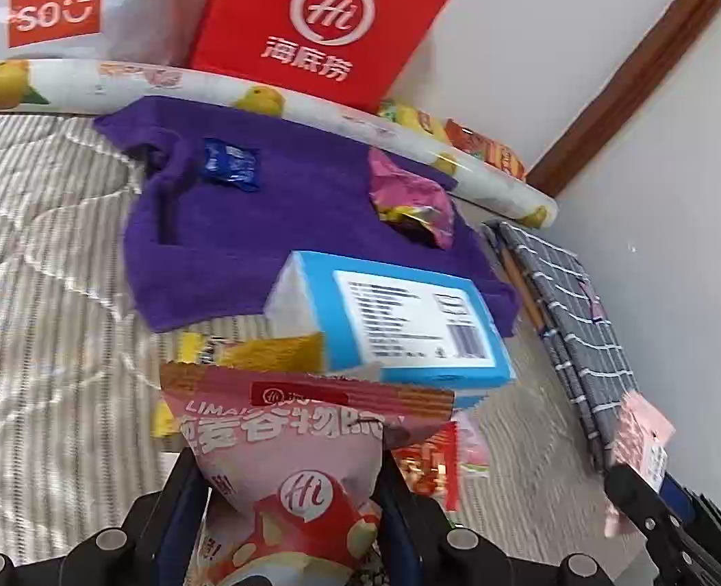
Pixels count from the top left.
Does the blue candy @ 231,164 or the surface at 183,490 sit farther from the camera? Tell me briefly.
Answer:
The blue candy @ 231,164.
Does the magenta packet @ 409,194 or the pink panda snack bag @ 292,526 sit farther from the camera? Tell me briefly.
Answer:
The magenta packet.
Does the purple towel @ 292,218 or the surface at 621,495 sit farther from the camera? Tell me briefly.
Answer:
The purple towel @ 292,218.
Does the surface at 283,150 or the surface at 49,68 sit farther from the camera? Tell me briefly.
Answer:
The surface at 283,150.
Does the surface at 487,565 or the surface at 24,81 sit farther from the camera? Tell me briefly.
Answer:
The surface at 24,81.
